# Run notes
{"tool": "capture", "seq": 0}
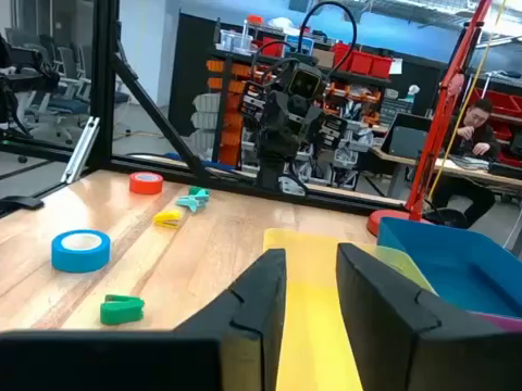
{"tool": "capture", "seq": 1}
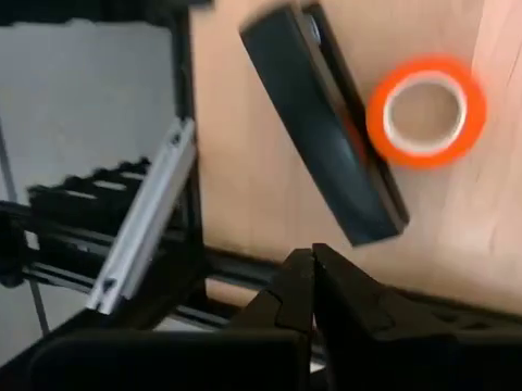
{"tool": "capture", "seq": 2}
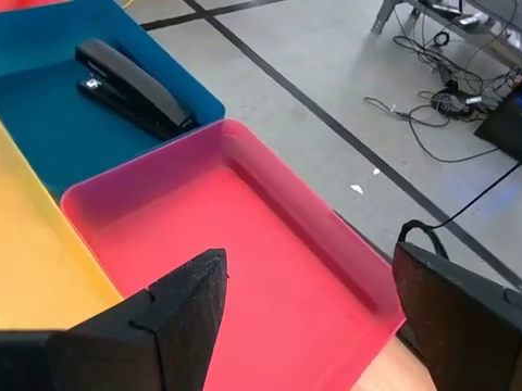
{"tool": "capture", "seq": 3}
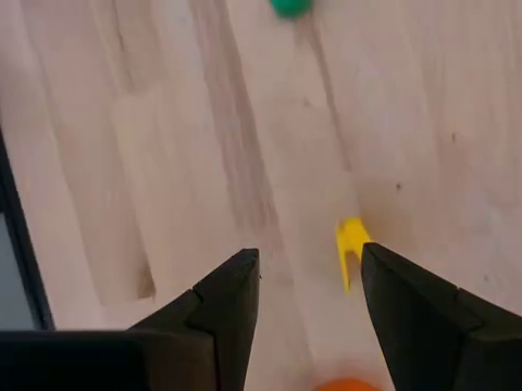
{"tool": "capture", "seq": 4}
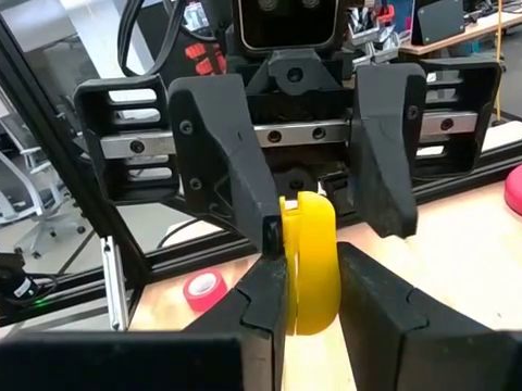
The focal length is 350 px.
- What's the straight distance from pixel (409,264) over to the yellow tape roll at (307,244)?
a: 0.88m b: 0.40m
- b
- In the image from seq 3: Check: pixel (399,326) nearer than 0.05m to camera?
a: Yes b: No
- b
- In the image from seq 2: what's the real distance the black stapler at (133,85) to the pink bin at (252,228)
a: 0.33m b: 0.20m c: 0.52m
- b
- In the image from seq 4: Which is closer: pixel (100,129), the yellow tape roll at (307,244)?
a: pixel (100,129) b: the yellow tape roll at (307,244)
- b
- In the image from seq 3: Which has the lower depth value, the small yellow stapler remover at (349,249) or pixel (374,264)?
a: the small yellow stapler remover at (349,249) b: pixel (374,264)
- b
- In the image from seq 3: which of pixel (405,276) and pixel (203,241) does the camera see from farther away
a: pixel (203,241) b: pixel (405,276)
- a
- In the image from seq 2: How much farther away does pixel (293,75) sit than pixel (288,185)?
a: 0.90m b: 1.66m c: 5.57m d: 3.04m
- b
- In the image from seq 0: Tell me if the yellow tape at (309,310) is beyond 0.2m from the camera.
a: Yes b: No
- a
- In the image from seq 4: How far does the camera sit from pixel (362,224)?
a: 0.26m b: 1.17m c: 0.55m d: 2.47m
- c
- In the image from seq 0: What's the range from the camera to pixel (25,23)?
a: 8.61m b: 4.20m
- b
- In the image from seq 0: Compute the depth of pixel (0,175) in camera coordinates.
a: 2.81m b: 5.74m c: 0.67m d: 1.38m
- a
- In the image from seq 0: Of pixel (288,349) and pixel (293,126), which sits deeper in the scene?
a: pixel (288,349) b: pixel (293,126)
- b
